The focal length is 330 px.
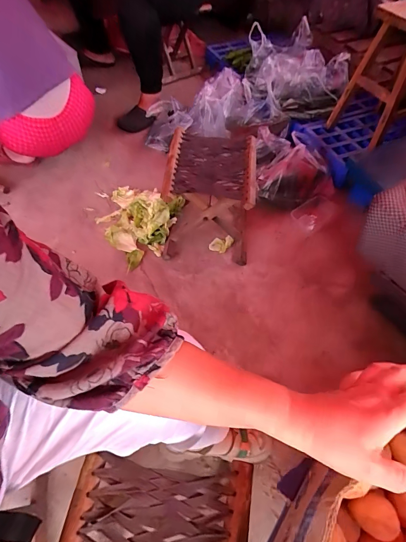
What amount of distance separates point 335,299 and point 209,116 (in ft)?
3.243

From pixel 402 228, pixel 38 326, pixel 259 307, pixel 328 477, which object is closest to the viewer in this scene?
pixel 38 326

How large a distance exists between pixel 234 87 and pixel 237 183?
3.883 ft

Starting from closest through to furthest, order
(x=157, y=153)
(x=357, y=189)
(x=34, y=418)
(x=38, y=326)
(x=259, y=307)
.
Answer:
(x=38, y=326) → (x=34, y=418) → (x=259, y=307) → (x=357, y=189) → (x=157, y=153)

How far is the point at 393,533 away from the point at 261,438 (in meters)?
0.349

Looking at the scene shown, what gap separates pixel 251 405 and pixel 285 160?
1.362 meters

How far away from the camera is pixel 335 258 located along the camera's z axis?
1.239 meters

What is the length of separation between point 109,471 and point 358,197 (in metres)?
1.331

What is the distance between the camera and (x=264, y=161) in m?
1.573

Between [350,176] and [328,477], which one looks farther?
[350,176]

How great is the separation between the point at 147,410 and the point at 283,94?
2.199m

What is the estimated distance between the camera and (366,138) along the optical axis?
167.9 cm

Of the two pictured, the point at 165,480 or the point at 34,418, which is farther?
the point at 165,480

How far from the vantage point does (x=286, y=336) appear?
38.36 inches

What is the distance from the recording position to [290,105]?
1987 mm

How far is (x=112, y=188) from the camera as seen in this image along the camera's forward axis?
1426 mm

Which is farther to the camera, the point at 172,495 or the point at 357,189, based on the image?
the point at 357,189

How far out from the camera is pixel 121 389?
30.3cm

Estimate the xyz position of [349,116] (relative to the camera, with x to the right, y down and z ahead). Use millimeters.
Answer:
(828, -869, 1857)

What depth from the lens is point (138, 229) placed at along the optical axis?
4.026 feet

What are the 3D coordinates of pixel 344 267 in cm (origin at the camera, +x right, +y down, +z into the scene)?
(51.8, -1.3, 120.6)

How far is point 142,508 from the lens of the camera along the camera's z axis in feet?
1.572

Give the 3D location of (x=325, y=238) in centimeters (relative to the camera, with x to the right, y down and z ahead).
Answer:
(47.6, -12.8, 128.0)
